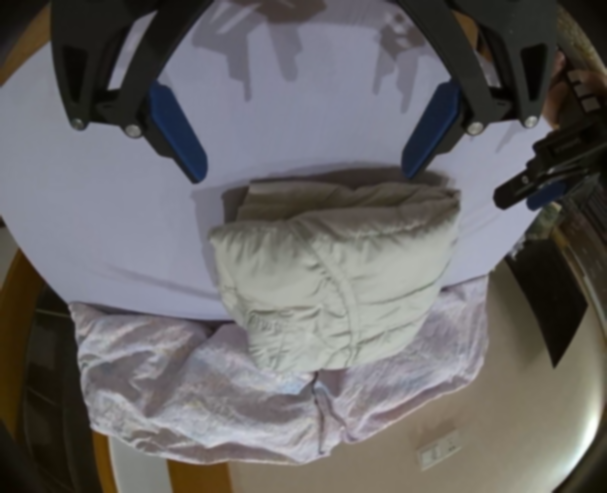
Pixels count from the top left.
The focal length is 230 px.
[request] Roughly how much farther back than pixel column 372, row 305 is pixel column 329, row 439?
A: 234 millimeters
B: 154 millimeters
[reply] B: 154 millimeters
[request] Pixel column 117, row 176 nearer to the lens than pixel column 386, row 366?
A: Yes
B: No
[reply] A: Yes
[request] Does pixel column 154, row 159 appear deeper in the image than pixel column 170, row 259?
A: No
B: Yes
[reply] A: No
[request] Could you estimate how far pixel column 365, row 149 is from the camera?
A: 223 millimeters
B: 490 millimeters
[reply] A: 223 millimeters
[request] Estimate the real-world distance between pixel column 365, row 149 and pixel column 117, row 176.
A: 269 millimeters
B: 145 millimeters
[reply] A: 269 millimeters
